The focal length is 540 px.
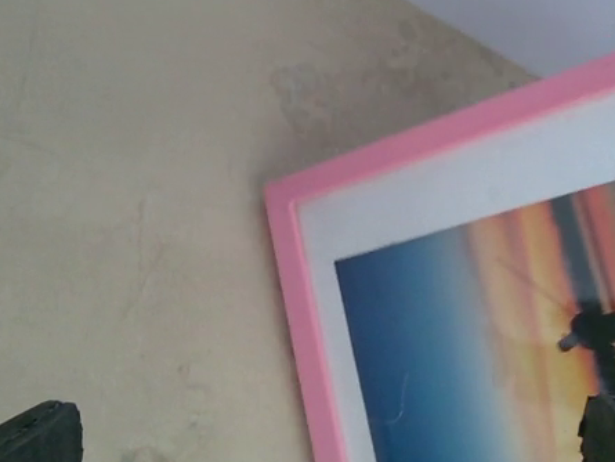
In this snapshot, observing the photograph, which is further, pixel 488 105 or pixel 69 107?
pixel 69 107

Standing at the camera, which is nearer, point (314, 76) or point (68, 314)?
point (68, 314)

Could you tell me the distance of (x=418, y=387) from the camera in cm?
33.2

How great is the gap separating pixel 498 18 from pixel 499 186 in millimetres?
384

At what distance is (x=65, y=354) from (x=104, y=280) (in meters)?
0.050

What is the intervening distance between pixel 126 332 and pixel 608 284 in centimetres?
28.2

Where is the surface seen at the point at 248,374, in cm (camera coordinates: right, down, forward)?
(-4.0, 9.7, 36.6)

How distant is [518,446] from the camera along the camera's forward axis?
30.3 cm

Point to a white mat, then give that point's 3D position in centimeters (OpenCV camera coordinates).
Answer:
(532,163), at (13.0, -3.9, 30.6)

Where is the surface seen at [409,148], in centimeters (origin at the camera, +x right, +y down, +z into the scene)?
(6.5, -5.2, 34.4)

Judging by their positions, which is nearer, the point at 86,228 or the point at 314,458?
the point at 86,228

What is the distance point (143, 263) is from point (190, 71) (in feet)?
0.524

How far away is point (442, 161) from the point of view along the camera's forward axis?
1.094 feet

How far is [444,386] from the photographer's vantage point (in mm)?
325

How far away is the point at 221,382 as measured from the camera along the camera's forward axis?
355mm

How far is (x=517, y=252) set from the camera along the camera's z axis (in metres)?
0.310

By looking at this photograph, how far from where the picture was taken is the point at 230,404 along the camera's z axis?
35.3cm

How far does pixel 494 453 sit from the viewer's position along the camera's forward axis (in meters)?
0.309
